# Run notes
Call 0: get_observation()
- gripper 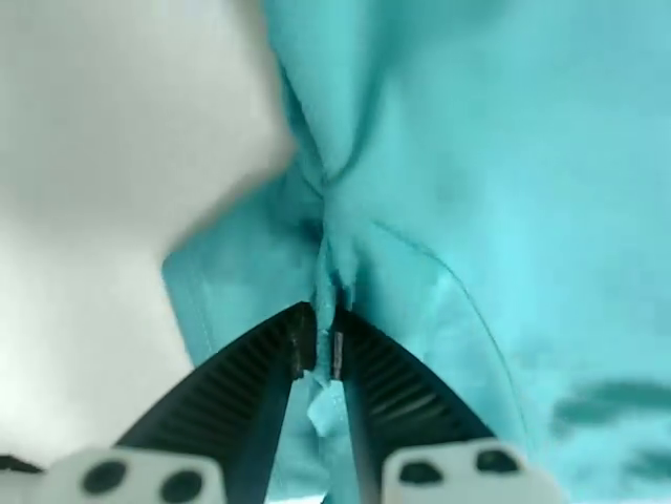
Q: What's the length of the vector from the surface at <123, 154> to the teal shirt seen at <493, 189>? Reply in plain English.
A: The straight-line distance between the surface at <123, 154> and the teal shirt seen at <493, 189> is 93 mm.
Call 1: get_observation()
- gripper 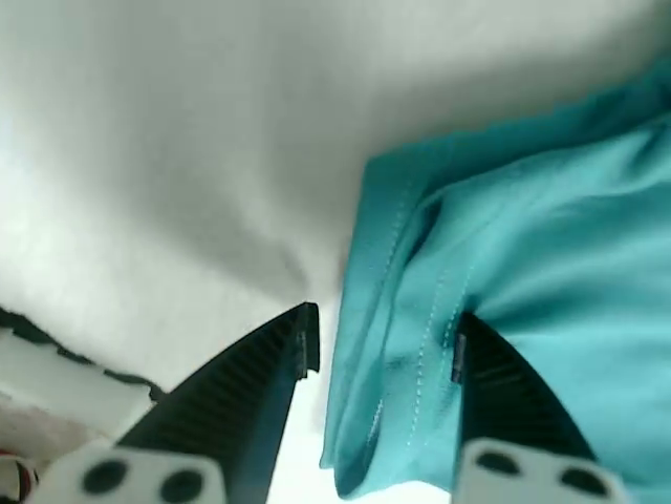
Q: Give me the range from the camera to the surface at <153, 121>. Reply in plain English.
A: From where the picture was taken, the surface at <153, 121> is about 93 mm away.
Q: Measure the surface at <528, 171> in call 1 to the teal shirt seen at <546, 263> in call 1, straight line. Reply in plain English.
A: The teal shirt seen at <546, 263> in call 1 lies at a distance from the surface at <528, 171> in call 1 of about 23 mm.
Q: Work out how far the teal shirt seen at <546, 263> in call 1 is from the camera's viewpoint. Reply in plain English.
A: The distance from the camera to the teal shirt seen at <546, 263> in call 1 comes out to 101 mm.
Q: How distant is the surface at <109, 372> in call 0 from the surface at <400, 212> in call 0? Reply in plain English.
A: The straight-line distance between the surface at <400, 212> in call 0 and the surface at <109, 372> in call 0 is 107 mm.
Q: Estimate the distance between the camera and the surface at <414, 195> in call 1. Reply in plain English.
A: Relative to the camera, the surface at <414, 195> in call 1 sits at a depth of 94 mm.
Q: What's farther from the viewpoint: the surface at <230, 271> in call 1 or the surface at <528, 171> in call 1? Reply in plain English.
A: Of the surface at <230, 271> in call 1 and the surface at <528, 171> in call 1, the one with the larger depth is the surface at <230, 271> in call 1.
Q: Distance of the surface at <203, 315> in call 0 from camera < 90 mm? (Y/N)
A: N
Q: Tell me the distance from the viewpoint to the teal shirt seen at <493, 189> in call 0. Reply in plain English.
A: The distance from the camera to the teal shirt seen at <493, 189> in call 0 is 120 mm.
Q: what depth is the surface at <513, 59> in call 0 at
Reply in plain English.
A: The distance between the lens and the surface at <513, 59> in call 0 is 106 mm.
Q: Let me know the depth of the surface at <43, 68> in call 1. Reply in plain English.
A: Seen from the camera, the surface at <43, 68> in call 1 lies at a depth of 91 mm.
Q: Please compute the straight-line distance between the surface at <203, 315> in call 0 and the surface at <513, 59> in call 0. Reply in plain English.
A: The straight-line distance between the surface at <203, 315> in call 0 and the surface at <513, 59> in call 0 is 105 mm.
